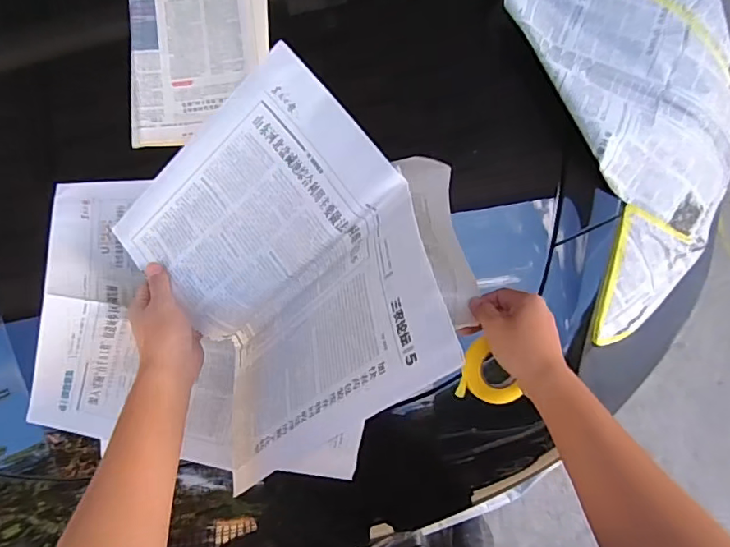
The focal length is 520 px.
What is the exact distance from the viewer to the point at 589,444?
459 millimetres

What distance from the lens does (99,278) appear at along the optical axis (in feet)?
1.904

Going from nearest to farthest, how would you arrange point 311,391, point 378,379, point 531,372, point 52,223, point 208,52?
point 378,379 → point 311,391 → point 531,372 → point 52,223 → point 208,52

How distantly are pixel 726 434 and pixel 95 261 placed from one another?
5.030 feet

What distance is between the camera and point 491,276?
2.707 feet

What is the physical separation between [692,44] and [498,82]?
285 millimetres

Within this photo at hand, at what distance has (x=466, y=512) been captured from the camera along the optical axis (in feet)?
3.270

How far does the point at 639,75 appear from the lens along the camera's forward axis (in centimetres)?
81.5

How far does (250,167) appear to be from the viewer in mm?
525

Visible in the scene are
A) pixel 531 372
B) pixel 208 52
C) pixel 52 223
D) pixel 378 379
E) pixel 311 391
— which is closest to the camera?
pixel 378 379

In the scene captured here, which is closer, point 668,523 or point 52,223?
point 668,523

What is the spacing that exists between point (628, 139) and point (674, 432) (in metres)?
0.977

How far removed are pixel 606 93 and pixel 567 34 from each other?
109 millimetres

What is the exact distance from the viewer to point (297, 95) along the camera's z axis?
510 mm

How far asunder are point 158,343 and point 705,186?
822 mm

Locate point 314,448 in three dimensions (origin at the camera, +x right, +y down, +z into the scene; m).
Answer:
(-0.043, 0.142, 0.414)

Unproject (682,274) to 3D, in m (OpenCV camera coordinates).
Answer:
(0.486, 0.004, 0.877)

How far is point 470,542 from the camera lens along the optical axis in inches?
50.04

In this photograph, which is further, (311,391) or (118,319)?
(118,319)

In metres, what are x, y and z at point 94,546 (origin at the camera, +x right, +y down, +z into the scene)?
(-0.199, 0.201, 0.351)

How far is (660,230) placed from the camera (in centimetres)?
82.5

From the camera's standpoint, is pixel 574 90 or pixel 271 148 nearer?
pixel 271 148

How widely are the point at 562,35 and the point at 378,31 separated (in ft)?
0.904
